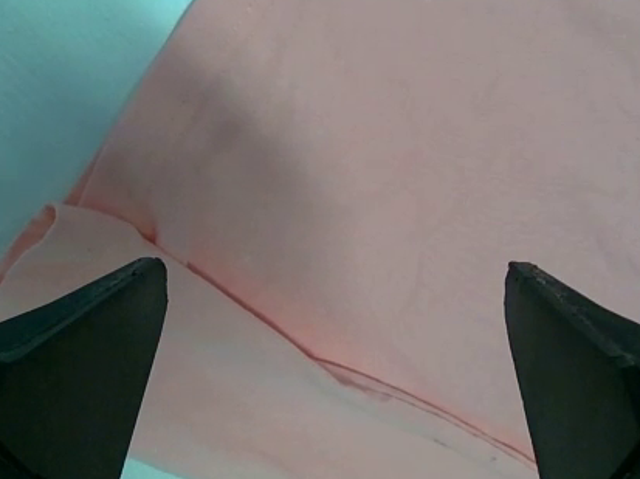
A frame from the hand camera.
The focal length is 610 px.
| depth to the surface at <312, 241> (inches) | 11.1 |
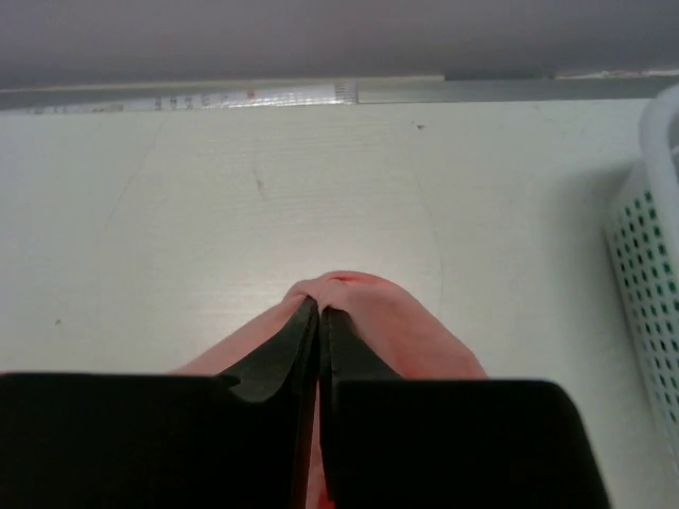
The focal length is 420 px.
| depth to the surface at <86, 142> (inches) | 12.7 |
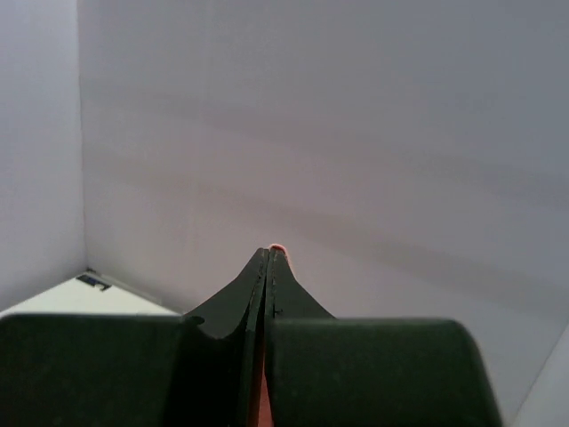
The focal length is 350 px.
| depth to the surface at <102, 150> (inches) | 37.0 |
